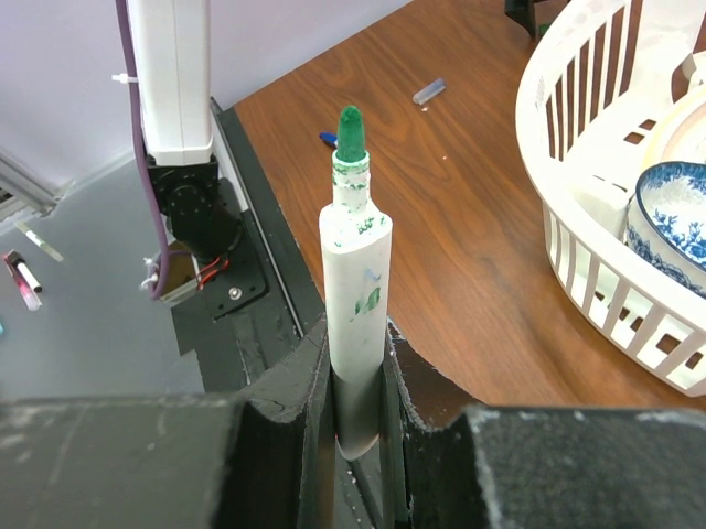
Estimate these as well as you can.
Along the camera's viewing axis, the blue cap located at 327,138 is 550 millimetres out.
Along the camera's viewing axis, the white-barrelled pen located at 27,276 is 592 millimetres out.
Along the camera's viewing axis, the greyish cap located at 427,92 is 547 millimetres out.
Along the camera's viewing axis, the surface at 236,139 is 626 millimetres out.
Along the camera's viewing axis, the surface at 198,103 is 363 millimetres out.
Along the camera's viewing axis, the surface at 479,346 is 380 millimetres out.
